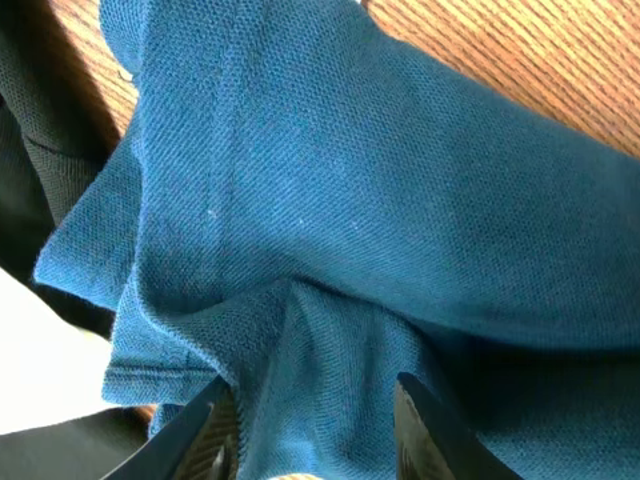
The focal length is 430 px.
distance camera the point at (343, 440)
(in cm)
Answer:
about 10.8 cm
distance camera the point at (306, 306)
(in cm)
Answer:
about 11.0 cm
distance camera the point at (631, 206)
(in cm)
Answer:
about 11.1 cm
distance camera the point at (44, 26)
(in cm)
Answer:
about 12.9 cm
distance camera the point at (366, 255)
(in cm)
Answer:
about 10.5 cm
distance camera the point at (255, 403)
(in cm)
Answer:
about 9.2 cm
